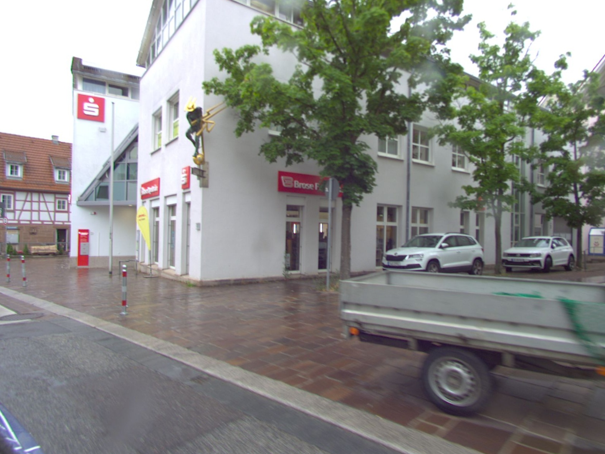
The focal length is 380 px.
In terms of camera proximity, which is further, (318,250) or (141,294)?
(141,294)

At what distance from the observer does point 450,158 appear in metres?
18.0

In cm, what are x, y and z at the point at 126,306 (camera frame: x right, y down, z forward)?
(-927, 406, 2024)

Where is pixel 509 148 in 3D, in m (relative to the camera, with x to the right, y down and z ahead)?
(8.20, -3.02, 15.10)

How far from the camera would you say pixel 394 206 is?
15667 mm

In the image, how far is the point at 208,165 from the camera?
11067mm

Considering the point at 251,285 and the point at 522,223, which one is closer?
the point at 251,285

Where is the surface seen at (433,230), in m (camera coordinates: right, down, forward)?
(5.94, 0.14, 17.31)

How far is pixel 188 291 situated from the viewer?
11047 millimetres

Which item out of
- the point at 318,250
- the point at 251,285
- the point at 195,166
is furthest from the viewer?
the point at 318,250

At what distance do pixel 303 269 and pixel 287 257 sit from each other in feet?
10.2

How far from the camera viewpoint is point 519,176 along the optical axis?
15.1 m

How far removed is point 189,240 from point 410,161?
31.5 ft

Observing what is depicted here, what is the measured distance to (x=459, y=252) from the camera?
13.0m

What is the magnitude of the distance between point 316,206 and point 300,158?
102 inches

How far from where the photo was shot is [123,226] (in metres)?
20.3

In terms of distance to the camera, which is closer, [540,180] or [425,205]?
[425,205]

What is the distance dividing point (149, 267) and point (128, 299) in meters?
5.61

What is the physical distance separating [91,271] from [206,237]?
1149cm

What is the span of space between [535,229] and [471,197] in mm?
7047

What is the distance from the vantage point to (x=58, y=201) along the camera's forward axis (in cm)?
3443

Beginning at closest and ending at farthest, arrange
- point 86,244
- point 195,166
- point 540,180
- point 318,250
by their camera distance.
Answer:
point 195,166 → point 318,250 → point 86,244 → point 540,180

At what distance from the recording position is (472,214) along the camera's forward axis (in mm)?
18930
